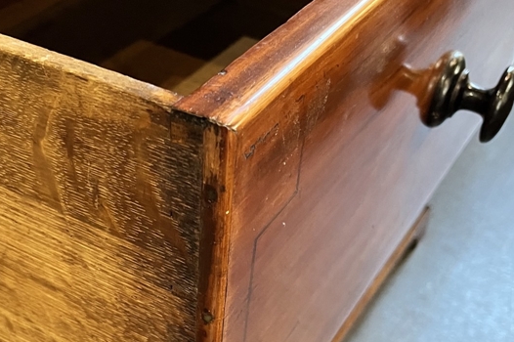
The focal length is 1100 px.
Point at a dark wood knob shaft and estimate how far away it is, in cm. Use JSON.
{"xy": [470, 96], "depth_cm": 63.8}
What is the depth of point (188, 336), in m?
0.510
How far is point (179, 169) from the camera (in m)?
0.470
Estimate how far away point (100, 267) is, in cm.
51.8
